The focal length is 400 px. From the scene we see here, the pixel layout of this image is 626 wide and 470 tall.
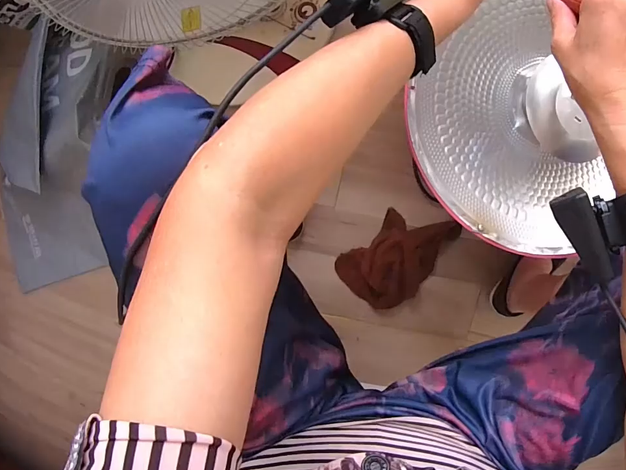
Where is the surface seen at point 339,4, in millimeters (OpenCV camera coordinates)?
(8, -161, 249)

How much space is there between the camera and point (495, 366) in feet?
1.245

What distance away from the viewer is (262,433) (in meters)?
0.341

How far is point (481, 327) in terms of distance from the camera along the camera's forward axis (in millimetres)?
699

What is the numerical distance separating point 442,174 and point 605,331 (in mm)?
234

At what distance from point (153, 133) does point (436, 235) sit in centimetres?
56.7

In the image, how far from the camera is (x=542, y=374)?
328 mm

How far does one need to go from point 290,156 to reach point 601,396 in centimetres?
31.4

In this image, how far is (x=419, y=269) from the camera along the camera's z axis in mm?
671

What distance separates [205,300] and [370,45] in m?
0.185

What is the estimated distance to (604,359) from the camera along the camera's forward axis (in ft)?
0.884

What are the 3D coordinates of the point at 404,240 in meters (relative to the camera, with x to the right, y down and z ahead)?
(0.150, 0.008, 0.649)

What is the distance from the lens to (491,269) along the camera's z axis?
2.257ft

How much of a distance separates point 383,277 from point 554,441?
16.13 inches

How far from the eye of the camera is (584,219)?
22.8cm

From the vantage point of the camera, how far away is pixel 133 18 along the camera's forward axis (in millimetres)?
488

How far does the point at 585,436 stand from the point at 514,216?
0.843ft

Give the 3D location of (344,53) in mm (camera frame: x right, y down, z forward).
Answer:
(14, -112, 233)
